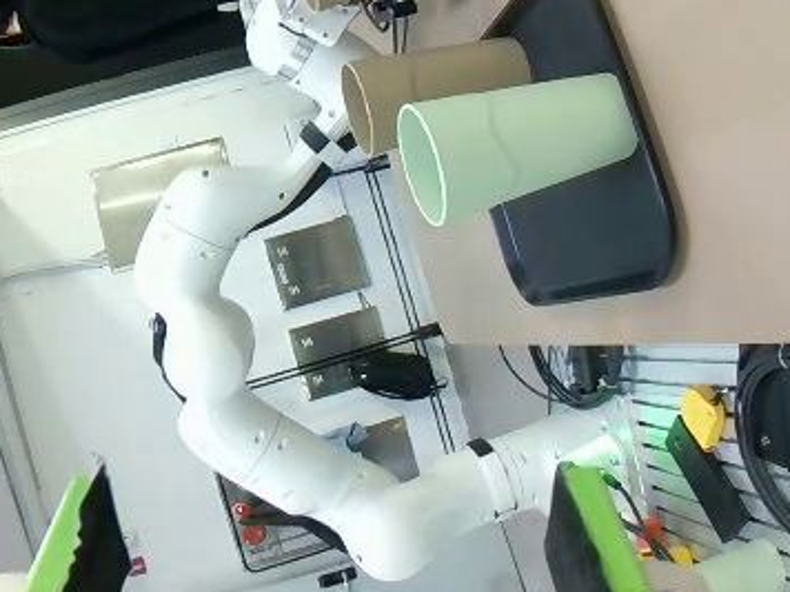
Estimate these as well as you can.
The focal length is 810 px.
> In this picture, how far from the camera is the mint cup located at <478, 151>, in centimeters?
Seen from the camera, the mint cup located at <478, 151> lies at a depth of 51.1cm.
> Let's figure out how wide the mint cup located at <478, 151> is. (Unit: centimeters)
The mint cup located at <478, 151> is approximately 7.1cm in width.
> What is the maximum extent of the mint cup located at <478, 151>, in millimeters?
The longest side of the mint cup located at <478, 151> is approximately 166mm.
